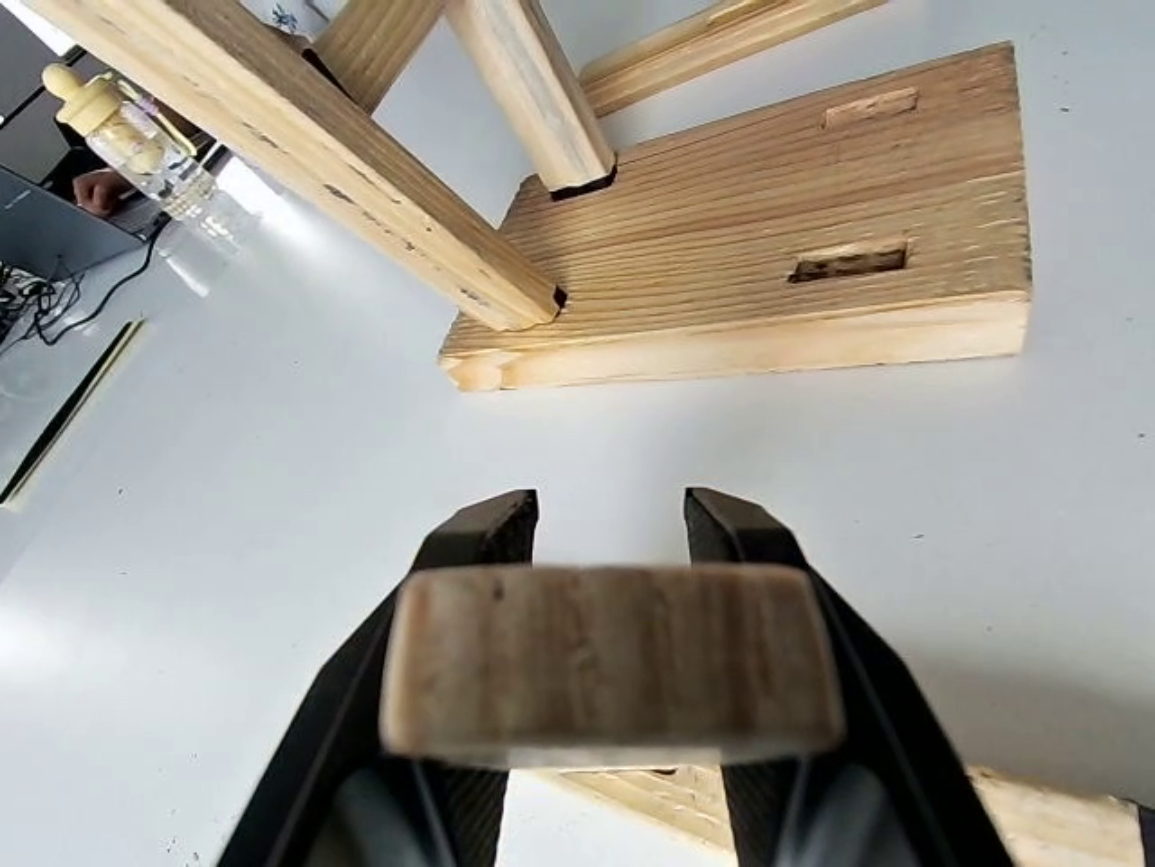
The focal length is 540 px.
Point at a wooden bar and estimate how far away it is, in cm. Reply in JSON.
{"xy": [203, 55], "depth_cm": 14.0}
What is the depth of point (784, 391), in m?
0.19
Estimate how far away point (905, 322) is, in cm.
16.5
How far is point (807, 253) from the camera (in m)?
0.19
